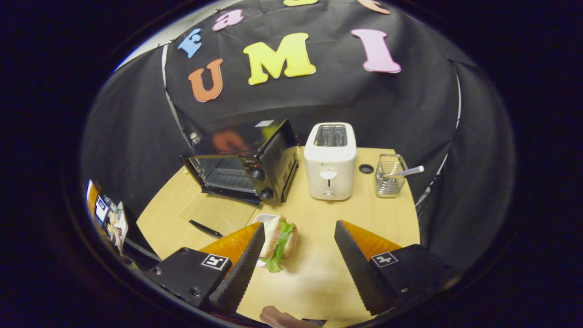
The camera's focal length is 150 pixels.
In camera coordinates, the sandwich seen at (280, 241) has a depth of 22.1 cm.
The distance separating the oven seen at (255, 159) and pixel (389, 146) is roughly 72.6 cm.
The distance of the sandwich seen at (280, 241) from pixel (247, 195) is about 24.9 cm.
The white toaster seen at (329, 159) and pixel (247, 195) differ in depth, and the closer of them is the white toaster seen at (329, 159).
From where the picture was taken, the oven seen at (255, 159) is about 30.7 cm away.
Pixel (367, 116) has a depth from the camera of 62.8 cm.
Straight-line distance, the white toaster seen at (329, 159) to the small white plate seen at (263, 218): 23.2 cm.
The distance of pixel (265, 102) from pixel (273, 274) is about 80.4 cm.
